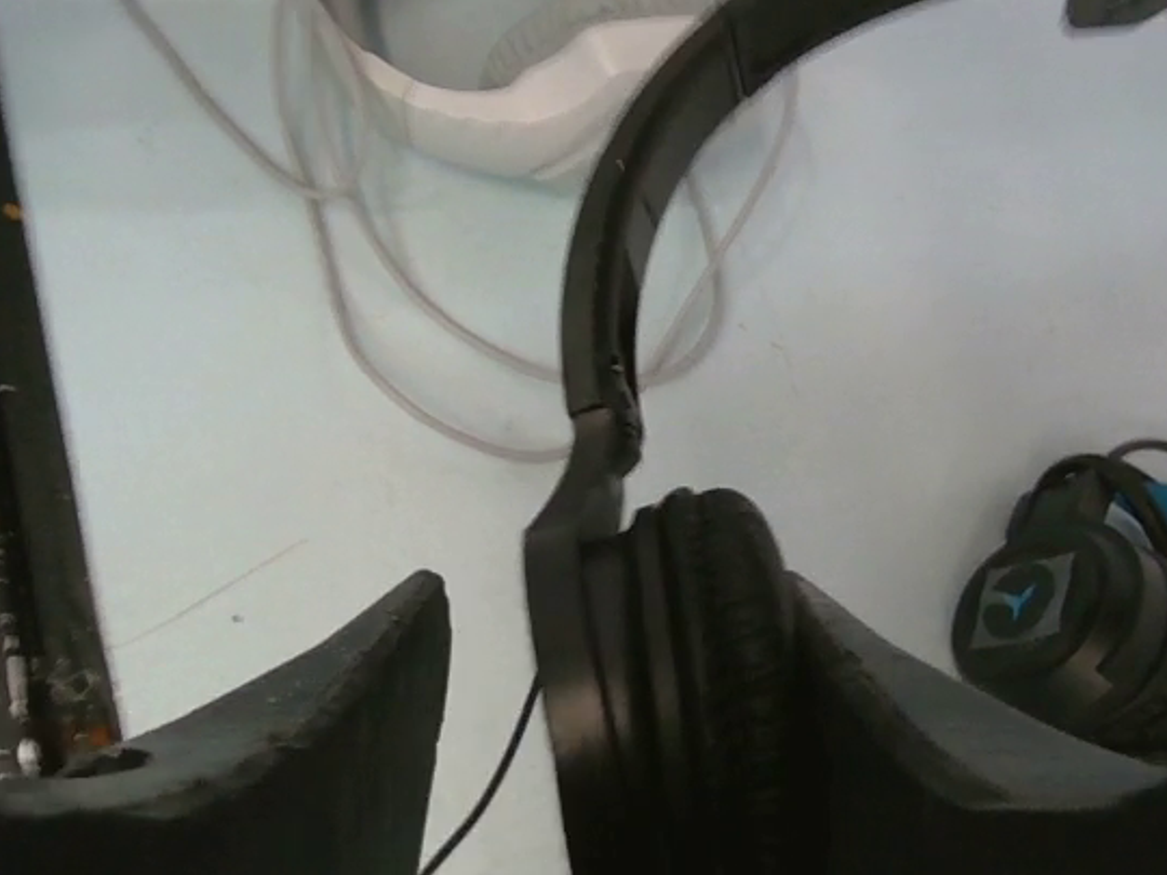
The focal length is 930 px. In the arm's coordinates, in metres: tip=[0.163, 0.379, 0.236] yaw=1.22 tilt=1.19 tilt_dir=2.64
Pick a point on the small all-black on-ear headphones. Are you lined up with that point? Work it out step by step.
Small all-black on-ear headphones: pixel (658, 595)
Where the gripper would land, going straight down: (601, 590)
Offset right in the image: about -0.003 m
Offset up in the image: about -0.005 m
Image right, in the arm's axes = (cos(yaw), sin(yaw)) = (cos(1.22), sin(1.22)) = (0.344, 0.939)
Image up, in the arm's axes = (-sin(yaw), cos(yaw)) = (-0.939, 0.344)
Move = offset right * image right + offset up * image up = -0.003 * (0.344, 0.939) + (-0.005) * (-0.939, 0.344) = (0.004, -0.005) m
Target = tip + move = (0.163, 0.379) + (0.004, -0.005) = (0.167, 0.374) m
Distance to move = sqrt(0.004^2 + (-0.005)^2) = 0.006 m
Lined up (within 0.02 m)? 0.006 < 0.02, so yes
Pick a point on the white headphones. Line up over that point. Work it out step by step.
White headphones: pixel (500, 87)
Where the gripper would land, going straight down: (601, 590)
Offset right in the image: about 0.016 m, after correcting for the viewing angle (in raw pixels, the point is left of the landing spot)
Offset up in the image: about 0.221 m
Image right, in the arm's axes = (cos(yaw), sin(yaw)) = (cos(1.22), sin(1.22)) = (0.344, 0.939)
Image up, in the arm's axes = (-sin(yaw), cos(yaw)) = (-0.939, 0.344)
Move = offset right * image right + offset up * image up = 0.016 * (0.344, 0.939) + 0.221 * (-0.939, 0.344) = (-0.202, 0.091) m
Target = tip + move = (0.163, 0.379) + (-0.202, 0.091) = (-0.039, 0.470) m
Distance to move = sqrt((-0.202)^2 + 0.091^2) = 0.222 m
Lined up before the move (within 0.02 m)? 0.222 >= 0.02, so no
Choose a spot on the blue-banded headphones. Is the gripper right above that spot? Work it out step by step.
Blue-banded headphones: pixel (1098, 606)
Where the gripper would land, going straight down: (601, 590)
Offset right in the image: about 0.263 m
Offset up in the image: about 0.026 m
Image right, in the arm's axes = (cos(yaw), sin(yaw)) = (cos(1.22), sin(1.22)) = (0.344, 0.939)
Image up, in the arm's axes = (-sin(yaw), cos(yaw)) = (-0.939, 0.344)
Move = offset right * image right + offset up * image up = 0.263 * (0.344, 0.939) + 0.026 * (-0.939, 0.344) = (0.066, 0.256) m
Target = tip + move = (0.163, 0.379) + (0.066, 0.256) = (0.229, 0.635) m
Distance to move = sqrt(0.066^2 + 0.256^2) = 0.264 m
Lined up (within 0.02 m)? 0.264 >= 0.02, so no
